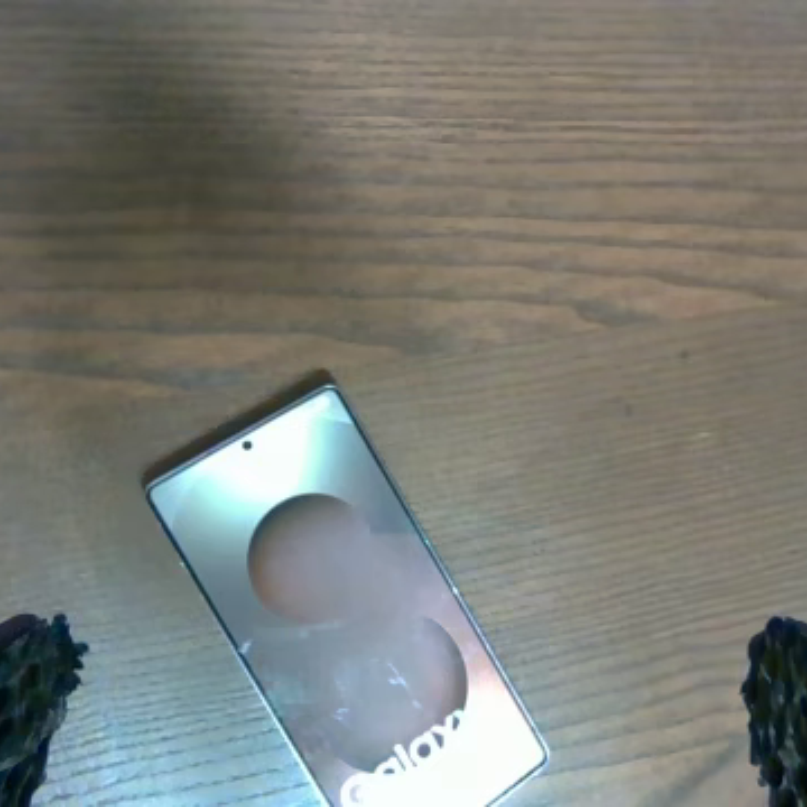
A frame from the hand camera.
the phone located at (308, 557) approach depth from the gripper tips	13.5 centimeters
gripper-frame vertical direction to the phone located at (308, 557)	down
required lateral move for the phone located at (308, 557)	left
